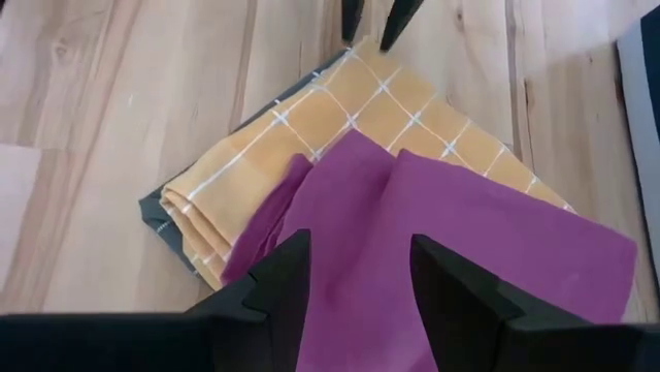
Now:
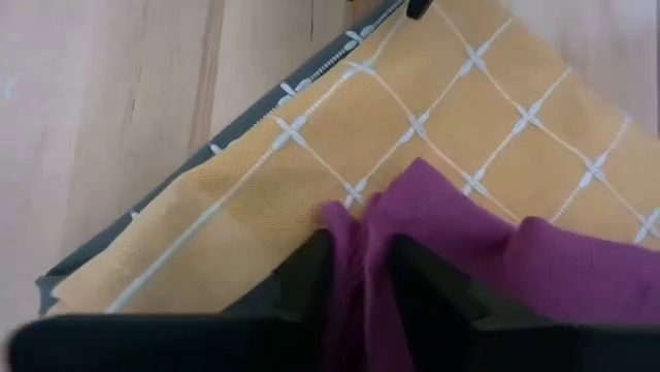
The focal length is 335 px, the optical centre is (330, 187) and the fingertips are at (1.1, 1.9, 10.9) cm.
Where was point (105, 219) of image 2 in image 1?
[182, 166]
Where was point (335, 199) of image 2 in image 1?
[301, 153]
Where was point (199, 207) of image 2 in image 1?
[232, 154]
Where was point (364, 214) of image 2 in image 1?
[318, 163]
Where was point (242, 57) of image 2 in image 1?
[255, 87]
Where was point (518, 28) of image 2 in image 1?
[407, 72]
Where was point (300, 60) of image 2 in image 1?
[285, 88]
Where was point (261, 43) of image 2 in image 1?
[265, 81]
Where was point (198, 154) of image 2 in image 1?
[233, 131]
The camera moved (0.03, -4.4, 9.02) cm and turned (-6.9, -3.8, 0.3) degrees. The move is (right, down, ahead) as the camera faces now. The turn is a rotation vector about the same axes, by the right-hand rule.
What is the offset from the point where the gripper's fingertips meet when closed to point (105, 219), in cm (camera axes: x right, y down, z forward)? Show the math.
Match in image 1: (182, 166)
Lens distortion: small
With the camera's turn undone = (182, 166) rotated by (6.9, 3.8, -0.3) degrees = (206, 127)
Disparity in x = 206 - 105 = 101 px
Pixels from centre = 206 - 330 = -124 px
Depth = (focal length × move right - pixels from centre × move ahead) / disparity = (335 × 0.03 - (-124) × 9.02) / 101 = (10.05 - (-1118.48)) / 101 = 1128.53 / 101 = 11.2 cm
Right of the camera = (x - centre x) × depth / focal length = (105 - 330) × 11.2 / 335 = -7.5 cm
Down from the camera = (y - centre y) × depth / focal length = (219 - 187) × 11.2 / 335 = 1.1 cm
From the fingertips = (right, down, depth) - fingertips = (-7.5, 1.1, 11.2) - (1.1, 1.9, 10.9) = (-8.6, -0.8, 0.3) cm
Between the fingers? no
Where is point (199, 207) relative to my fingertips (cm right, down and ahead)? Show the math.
Match in image 1: (232, 154)
Lens distortion: small
With the camera's turn undone = (232, 154) rotated by (6.9, 3.8, -0.3) degrees = (254, 114)
Disparity in y = 114 - 207 = -93 px
Pixels from centre = 114 - 187 = -73 px
Depth = (focal length × move down - pixels from centre × move ahead) / disparity = (335 × (-4.4) - (-73) × 9.02) / (-93) = (-1474 - (-658.46)) / (-93) = -815.54 / (-93) = 8.8 cm
Right of the camera = (x - centre x) × depth / focal length = (199 - 330) × 8.8 / 335 = -3.4 cm
Down from the camera = (y - centre y) × depth / focal length = (207 - 187) × 8.8 / 335 = 0.5 cm
From the fingertips = (right, down, depth) - fingertips = (-3.4, 0.5, 8.8) - (1.1, 1.9, 10.9) = (-4.5, -1.4, -2.1) cm
Between the fingers? no
